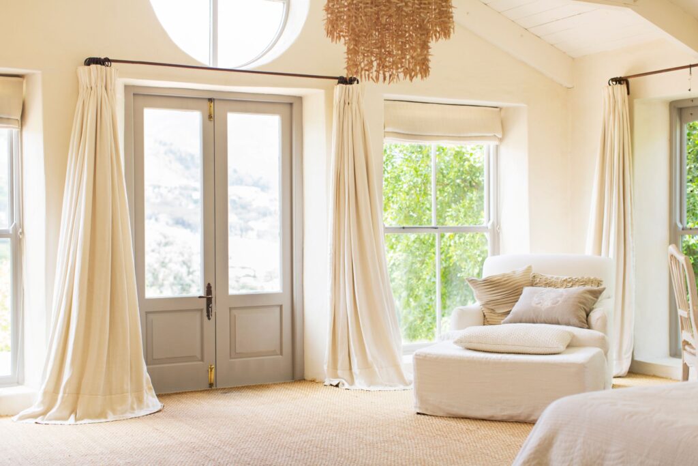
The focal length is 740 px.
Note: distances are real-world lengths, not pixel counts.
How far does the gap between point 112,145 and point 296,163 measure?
1.31m

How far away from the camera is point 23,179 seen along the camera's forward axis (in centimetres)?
443

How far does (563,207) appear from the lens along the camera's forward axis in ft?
18.6

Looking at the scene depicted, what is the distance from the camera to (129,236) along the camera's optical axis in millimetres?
4273

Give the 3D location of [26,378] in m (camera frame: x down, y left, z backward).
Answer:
(0.86, 1.91, -4.41)

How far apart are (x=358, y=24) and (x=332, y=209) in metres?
2.11

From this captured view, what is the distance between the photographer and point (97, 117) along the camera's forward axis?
423 cm

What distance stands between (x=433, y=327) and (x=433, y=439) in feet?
6.36

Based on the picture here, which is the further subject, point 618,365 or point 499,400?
point 618,365

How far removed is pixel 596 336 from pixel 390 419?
4.05 ft

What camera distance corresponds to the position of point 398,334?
4.95 m

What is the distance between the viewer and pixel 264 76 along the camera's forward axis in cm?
474

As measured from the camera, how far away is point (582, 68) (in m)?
5.59

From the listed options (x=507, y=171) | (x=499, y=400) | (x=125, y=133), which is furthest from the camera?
(x=507, y=171)

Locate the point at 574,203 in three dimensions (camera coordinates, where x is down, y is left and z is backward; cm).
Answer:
(-22, -172, -566)

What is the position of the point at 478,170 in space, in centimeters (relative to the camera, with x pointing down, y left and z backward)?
(-48, -99, -571)

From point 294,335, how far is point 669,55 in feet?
10.4

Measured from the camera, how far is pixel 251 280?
5.02 m

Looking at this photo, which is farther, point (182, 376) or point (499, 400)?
point (182, 376)

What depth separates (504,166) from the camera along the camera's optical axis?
18.8ft

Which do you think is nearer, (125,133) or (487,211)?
(125,133)

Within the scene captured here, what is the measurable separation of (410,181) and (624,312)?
5.75 feet

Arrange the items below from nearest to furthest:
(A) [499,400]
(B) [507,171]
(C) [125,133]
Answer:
(A) [499,400] → (C) [125,133] → (B) [507,171]
